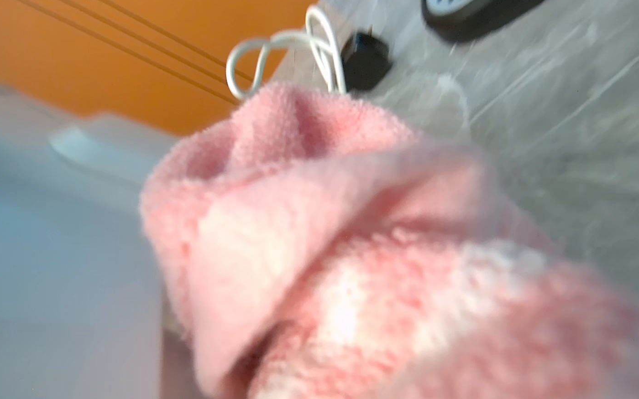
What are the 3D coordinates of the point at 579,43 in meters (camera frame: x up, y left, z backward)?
(0.075, -0.135, -0.164)

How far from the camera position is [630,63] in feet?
0.47

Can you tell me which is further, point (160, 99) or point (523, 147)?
point (160, 99)

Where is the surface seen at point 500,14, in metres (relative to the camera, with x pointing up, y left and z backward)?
(0.107, -0.113, -0.197)

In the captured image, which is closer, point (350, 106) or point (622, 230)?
point (350, 106)

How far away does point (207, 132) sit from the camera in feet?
0.22

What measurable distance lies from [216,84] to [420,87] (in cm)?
52.1

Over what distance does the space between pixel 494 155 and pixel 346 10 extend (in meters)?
0.33

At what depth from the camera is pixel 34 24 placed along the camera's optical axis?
54.5 cm

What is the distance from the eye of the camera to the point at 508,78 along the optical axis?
0.19 m

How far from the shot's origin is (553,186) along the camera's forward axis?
154 mm

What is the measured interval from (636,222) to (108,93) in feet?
2.71

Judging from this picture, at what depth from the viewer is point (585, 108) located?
15.3cm

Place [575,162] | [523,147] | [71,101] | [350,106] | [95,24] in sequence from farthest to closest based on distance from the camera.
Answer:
[71,101] > [95,24] > [523,147] > [575,162] > [350,106]

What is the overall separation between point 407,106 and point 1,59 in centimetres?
78.8

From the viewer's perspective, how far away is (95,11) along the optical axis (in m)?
0.53

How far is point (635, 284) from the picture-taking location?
12.1 centimetres

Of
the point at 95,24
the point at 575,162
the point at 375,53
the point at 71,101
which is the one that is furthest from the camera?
the point at 71,101

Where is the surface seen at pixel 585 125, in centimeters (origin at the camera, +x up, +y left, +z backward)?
(3.3, -12.8, -15.1)

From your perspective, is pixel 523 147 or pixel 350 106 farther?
pixel 523 147

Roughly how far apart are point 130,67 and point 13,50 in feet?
0.67

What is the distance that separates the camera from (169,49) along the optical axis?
593 millimetres

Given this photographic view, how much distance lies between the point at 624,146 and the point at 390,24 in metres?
0.24
